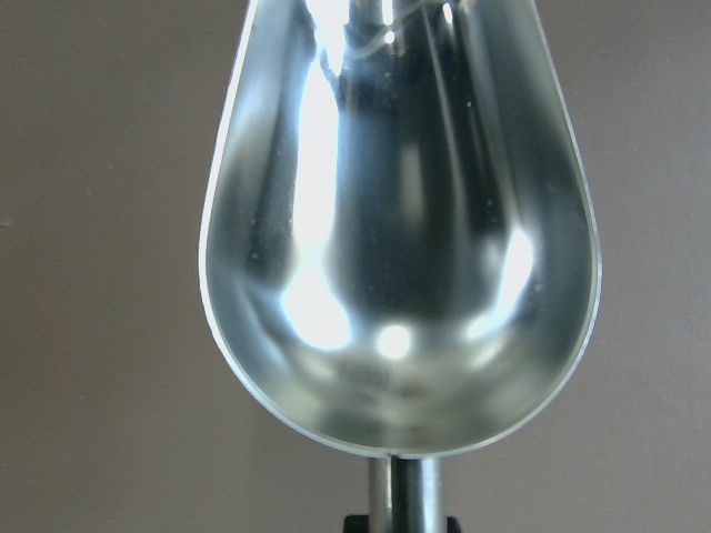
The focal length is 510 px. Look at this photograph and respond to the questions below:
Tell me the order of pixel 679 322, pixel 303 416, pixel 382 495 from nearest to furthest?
pixel 382 495
pixel 303 416
pixel 679 322

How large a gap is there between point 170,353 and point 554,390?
0.173 metres

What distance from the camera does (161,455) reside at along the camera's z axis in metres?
0.246

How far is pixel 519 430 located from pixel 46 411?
8.93 inches

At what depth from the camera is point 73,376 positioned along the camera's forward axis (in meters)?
0.248

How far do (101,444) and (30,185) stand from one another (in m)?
0.131

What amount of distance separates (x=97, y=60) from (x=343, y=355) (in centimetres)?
19.6

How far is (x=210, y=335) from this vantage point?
0.246 metres

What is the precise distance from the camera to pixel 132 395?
9.73 inches

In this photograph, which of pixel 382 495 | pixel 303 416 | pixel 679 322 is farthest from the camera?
pixel 679 322

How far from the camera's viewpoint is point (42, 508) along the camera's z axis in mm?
248

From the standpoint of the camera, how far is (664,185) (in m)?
0.239

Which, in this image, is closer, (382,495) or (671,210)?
(382,495)

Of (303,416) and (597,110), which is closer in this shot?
(303,416)

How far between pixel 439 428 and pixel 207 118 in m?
0.181

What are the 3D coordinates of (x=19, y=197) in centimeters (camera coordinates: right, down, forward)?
(-16.5, -3.3, 25.1)

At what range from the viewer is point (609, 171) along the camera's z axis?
24.0cm

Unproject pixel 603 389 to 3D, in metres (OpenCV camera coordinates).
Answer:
(0.115, 0.058, 0.239)

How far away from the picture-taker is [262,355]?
16.3cm

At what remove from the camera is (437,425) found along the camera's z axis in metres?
0.150

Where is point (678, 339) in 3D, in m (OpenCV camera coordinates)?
(0.149, 0.035, 0.238)

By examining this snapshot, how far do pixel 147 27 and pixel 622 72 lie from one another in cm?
22.8

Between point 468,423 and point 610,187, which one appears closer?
point 468,423
